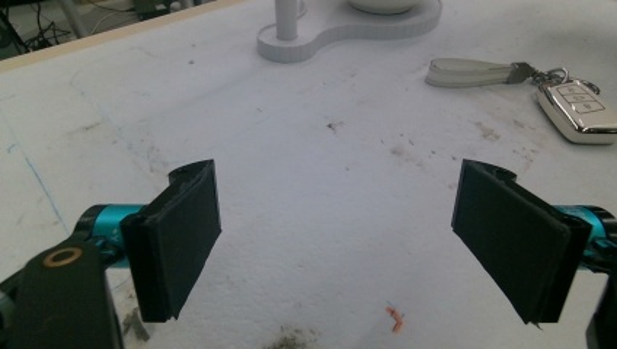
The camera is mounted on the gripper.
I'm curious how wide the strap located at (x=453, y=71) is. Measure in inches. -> 0.9
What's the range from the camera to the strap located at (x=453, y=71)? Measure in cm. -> 26.6
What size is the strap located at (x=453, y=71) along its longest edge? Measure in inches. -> 2.9
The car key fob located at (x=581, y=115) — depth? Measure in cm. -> 22.7
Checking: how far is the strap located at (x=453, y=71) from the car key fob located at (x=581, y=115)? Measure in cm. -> 9.6
